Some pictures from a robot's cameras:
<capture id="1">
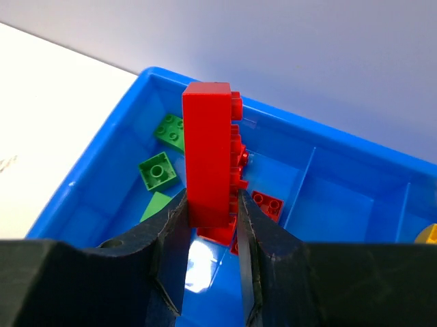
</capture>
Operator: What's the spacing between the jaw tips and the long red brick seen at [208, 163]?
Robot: The long red brick seen at [208, 163] is 39 mm away.
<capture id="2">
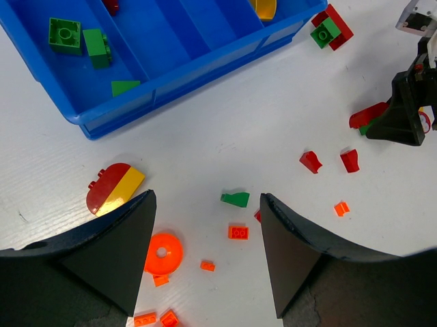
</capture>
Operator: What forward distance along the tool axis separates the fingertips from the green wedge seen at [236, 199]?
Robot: Estimated 104 mm.
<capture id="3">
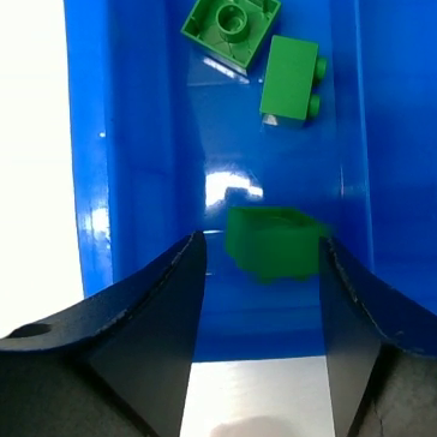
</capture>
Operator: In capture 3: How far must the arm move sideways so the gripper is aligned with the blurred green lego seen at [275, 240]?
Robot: Looks like 4 mm right.
